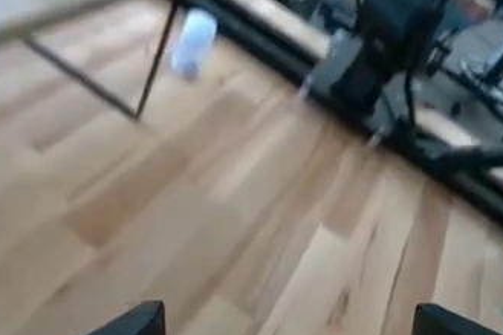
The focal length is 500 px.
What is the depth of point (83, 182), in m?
0.396
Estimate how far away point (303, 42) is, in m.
0.714
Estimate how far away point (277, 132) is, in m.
0.554
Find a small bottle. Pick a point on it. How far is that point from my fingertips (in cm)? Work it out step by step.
Where the fingertips would meet: at (299, 327), depth ≈ 11.0 cm
Small bottle: at (197, 35), depth ≈ 51.9 cm
Ahead = object depth - fingertip depth = 51.9 - 11.0 = 40.9 cm
Right of the fingertips ≈ -6.9 cm
Down from the fingertips ≈ -23.5 cm
Straight-line distance = √(ahead² + right² + down²) = √(40.9² + (-6.9)² + (-23.5)²) = 47.7 cm
